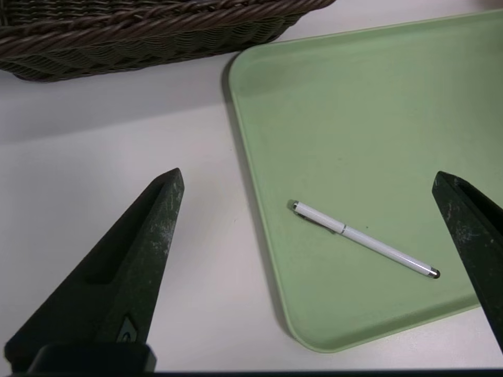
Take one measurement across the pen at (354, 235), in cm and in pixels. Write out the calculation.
True span ≈ 14.0 cm
Edges: (290, 204), (439, 277)
Span in the image = √((439 - 290)² + (277 - 204)²) = 166 px
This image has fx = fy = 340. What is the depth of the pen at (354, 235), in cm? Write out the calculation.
Distance from the camera = focal length × true span / span in the image = 340 × 14.0 / 166 = 28.7 cm
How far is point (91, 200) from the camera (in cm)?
27.3
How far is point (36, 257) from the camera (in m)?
0.260
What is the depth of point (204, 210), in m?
0.282
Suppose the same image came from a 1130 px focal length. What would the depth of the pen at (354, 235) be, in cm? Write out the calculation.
Distance from the camera = focal length × true span / span in the image = 1130 × 14.0 / 166 = 95.3 cm
